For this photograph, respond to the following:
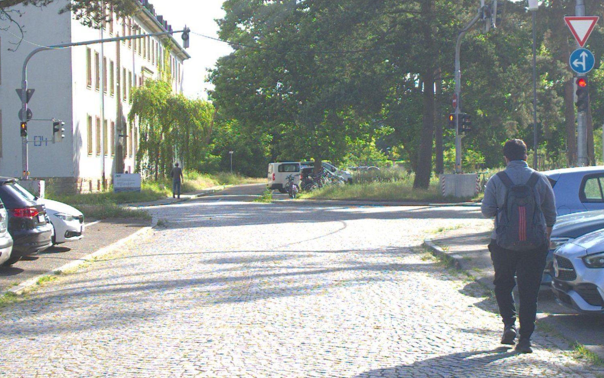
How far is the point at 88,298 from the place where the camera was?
16.2 metres

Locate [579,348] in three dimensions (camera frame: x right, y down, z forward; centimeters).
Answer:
(242, 138, 1211)

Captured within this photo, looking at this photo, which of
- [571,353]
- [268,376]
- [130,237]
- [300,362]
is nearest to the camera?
[268,376]

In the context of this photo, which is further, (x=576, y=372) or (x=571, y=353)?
(x=571, y=353)

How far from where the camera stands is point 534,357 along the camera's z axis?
449 inches

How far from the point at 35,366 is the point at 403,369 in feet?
9.36

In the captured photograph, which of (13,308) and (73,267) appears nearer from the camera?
(13,308)

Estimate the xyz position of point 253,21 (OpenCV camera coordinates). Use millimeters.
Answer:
(-2663, -9110, 75985)

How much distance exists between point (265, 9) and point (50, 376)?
2579 inches

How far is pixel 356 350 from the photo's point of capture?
1135cm

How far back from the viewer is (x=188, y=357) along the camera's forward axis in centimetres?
1077

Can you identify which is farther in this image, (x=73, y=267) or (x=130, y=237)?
(x=130, y=237)

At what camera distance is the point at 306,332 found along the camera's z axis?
12.5 meters

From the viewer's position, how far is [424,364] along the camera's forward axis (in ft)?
34.5

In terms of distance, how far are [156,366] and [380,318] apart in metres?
3.84

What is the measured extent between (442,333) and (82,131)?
5516 cm

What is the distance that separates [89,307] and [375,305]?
10.3 ft

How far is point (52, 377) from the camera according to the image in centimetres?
1000

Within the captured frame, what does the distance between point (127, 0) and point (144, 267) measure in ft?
52.4

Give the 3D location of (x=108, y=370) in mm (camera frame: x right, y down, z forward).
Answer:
(-1427, 1330, 10222)

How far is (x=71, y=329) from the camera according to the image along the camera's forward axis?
13268mm

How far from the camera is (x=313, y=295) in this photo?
641 inches

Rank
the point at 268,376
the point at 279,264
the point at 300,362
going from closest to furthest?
the point at 268,376 < the point at 300,362 < the point at 279,264
